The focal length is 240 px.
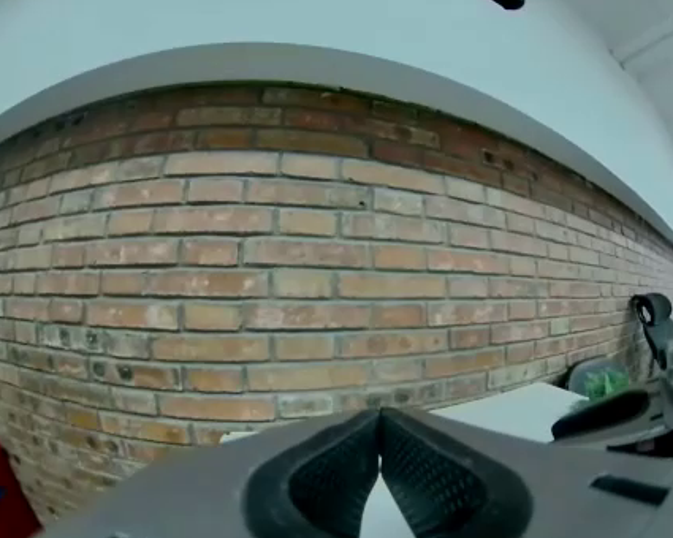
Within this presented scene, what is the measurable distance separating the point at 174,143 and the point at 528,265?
862 millimetres

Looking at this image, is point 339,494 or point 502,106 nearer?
point 339,494

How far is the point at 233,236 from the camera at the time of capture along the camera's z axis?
0.43 m

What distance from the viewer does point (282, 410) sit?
15.87 inches

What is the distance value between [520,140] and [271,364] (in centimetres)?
79.1

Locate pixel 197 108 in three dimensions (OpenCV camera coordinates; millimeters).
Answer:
(-302, -341, 440)

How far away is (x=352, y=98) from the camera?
48.2cm

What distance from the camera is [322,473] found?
6.3 centimetres

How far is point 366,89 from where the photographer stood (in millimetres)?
433

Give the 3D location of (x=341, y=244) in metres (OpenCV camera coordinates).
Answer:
(0.008, -0.046, 0.448)

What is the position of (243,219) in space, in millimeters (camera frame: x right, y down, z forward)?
(-170, -92, 432)

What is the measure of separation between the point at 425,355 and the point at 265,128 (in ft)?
1.85

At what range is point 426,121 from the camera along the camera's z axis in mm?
501

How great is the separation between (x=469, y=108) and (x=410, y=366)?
576 mm

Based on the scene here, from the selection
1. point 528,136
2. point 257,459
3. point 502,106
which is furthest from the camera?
point 528,136

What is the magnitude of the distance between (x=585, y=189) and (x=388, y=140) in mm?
781

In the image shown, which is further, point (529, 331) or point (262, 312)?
point (529, 331)

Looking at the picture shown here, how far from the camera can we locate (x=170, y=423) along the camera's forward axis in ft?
1.23

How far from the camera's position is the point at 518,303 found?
489 mm

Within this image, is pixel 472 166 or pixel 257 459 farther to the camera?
pixel 472 166

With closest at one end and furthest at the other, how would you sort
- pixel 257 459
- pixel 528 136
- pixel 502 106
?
pixel 257 459 < pixel 502 106 < pixel 528 136

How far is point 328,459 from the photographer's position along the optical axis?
0.07 metres

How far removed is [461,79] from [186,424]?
85.3cm
